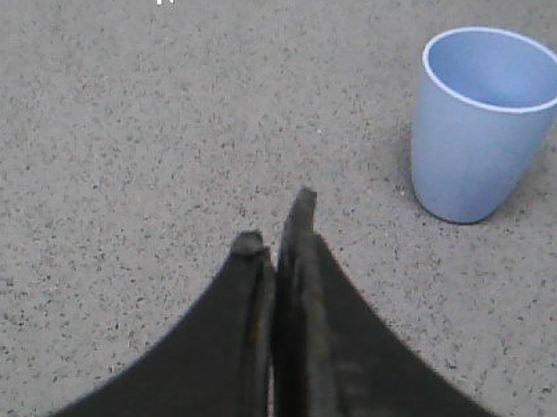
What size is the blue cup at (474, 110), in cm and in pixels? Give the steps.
Physical span ≈ 11.9 cm
Edge pixels: (425, 208), (515, 33)
Span in the image = √((515 − 425)² + (208 − 33)²) = 197 px
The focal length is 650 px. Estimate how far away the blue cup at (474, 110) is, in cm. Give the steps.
Distance from the camera = focal length × physical span ÷ span in the image = 650 × 11.9 ÷ 197 = 39.3 cm
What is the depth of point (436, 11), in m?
0.608
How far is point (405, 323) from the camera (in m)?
0.356
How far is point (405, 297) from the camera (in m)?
0.369
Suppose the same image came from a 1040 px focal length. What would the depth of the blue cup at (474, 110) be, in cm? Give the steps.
Distance from the camera = focal length × physical span ÷ span in the image = 1040 × 11.9 ÷ 197 = 62.8 cm
